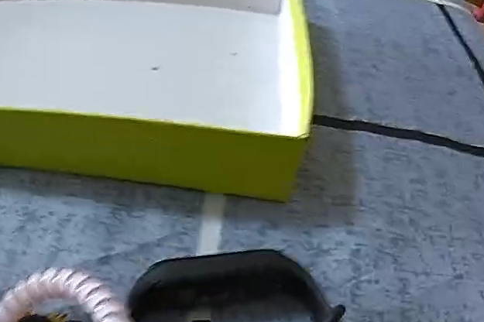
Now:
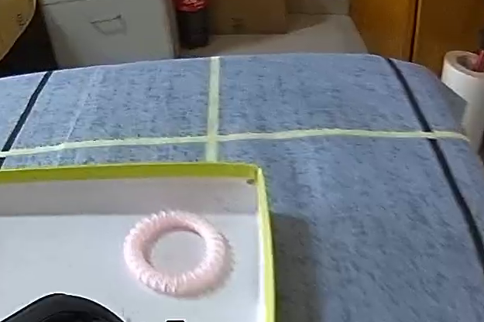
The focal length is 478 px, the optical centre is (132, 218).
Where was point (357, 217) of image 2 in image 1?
[373, 35]
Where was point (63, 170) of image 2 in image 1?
out of view
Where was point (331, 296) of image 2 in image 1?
[352, 80]
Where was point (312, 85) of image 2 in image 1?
out of view
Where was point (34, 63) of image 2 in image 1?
out of view
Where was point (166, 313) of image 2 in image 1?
[193, 68]
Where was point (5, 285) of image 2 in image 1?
[28, 43]
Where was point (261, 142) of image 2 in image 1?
out of view
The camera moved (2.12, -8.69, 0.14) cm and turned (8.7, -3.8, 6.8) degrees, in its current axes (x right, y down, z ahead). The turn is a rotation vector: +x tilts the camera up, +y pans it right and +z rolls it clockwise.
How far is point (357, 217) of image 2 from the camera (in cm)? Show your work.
In image 1: (373, 35)
Lens distortion: too large to triangulate
Depth by eye ≈ 24.4 cm
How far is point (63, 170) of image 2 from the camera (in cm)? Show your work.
In image 1: out of view, so can't triangulate
Depth by eye ≈ 26.9 cm
